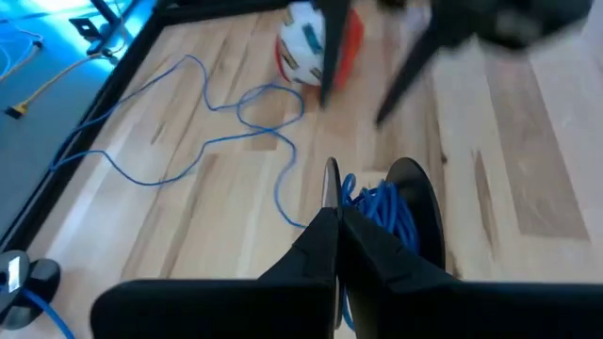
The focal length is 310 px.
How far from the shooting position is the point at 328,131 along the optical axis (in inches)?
13.00

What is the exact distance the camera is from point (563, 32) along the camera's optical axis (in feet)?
0.526

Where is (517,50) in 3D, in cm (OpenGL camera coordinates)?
(13.4, 7.6, -18.8)

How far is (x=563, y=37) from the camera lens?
323mm

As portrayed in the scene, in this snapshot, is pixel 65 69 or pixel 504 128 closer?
pixel 504 128

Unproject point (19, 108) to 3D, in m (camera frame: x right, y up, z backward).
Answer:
(-1.953, 0.436, -2.068)

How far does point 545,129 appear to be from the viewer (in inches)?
10.72

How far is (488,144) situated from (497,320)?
287mm

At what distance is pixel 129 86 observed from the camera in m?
0.468

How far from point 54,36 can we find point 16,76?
50.7 cm

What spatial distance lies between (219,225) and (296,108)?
0.159 metres

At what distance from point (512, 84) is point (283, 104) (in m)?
0.245

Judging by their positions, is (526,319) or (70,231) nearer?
(526,319)

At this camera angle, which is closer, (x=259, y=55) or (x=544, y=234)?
(x=544, y=234)

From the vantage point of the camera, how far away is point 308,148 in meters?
0.324

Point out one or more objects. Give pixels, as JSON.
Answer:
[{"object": "thin blue cord", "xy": [382, 209]}, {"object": "spool", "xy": [329, 184]}]

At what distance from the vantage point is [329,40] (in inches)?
6.74

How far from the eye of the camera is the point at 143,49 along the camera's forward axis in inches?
19.91
